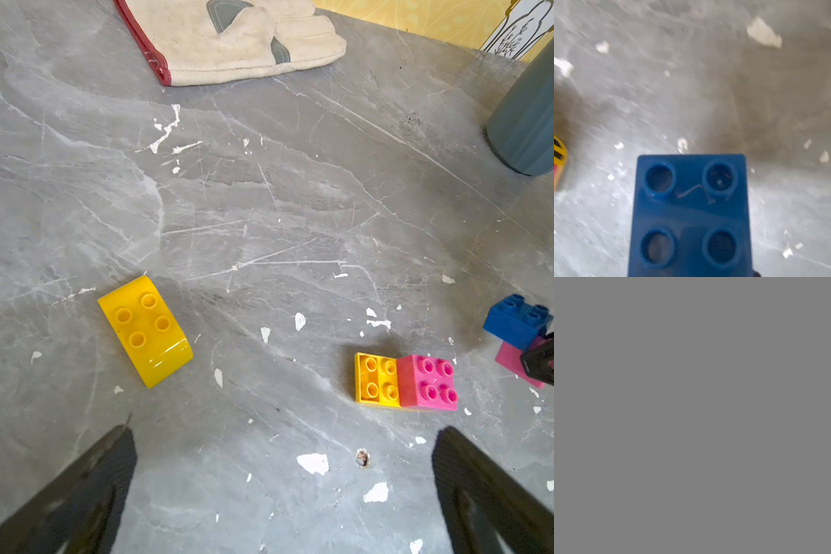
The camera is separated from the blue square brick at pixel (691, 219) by 9 cm.
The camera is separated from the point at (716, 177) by 9 cm.
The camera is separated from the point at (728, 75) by 13 cm.
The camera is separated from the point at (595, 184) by 15 cm.
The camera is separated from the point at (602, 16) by 13 cm.
